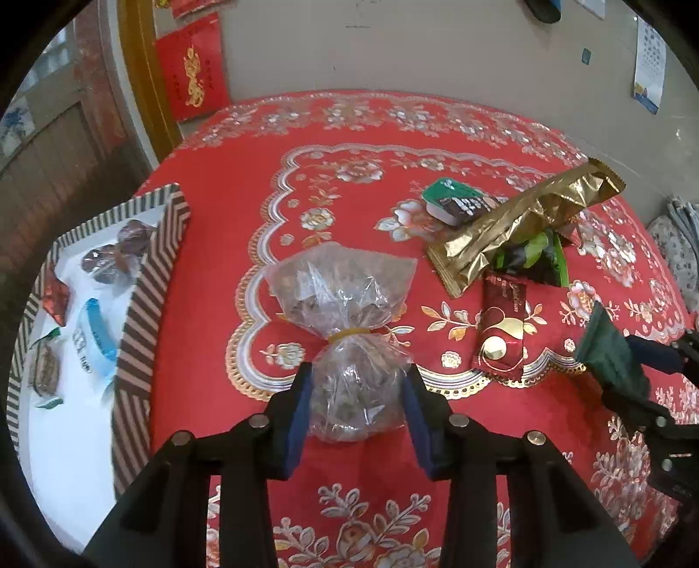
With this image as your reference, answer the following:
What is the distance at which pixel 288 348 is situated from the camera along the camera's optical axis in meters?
0.15

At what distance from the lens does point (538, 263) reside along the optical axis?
0.547 ft

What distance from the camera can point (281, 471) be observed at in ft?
0.20

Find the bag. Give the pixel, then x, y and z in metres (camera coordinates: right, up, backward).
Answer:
[349, 323], at (-0.003, -0.010, -0.120)

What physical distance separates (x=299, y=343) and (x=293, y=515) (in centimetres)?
9.8

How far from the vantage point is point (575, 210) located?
0.14 metres

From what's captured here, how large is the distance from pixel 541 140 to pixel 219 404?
25.21 inches

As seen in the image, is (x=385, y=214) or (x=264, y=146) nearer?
(x=385, y=214)

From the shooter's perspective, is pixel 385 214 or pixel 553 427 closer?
pixel 553 427

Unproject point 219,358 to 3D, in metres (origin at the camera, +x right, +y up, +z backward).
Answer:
(-0.083, -0.035, -0.144)

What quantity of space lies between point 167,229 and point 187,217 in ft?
0.14

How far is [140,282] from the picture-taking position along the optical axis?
132mm

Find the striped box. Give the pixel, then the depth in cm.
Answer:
[144,306], 13.5 cm

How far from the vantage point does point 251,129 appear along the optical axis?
32.2 cm

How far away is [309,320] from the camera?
0.13 meters

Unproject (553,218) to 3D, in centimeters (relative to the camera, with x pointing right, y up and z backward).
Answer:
(14.6, 6.1, -15.2)

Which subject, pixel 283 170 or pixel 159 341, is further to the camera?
pixel 283 170

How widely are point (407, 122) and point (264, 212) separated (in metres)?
0.28

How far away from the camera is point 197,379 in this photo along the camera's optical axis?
0.14 meters
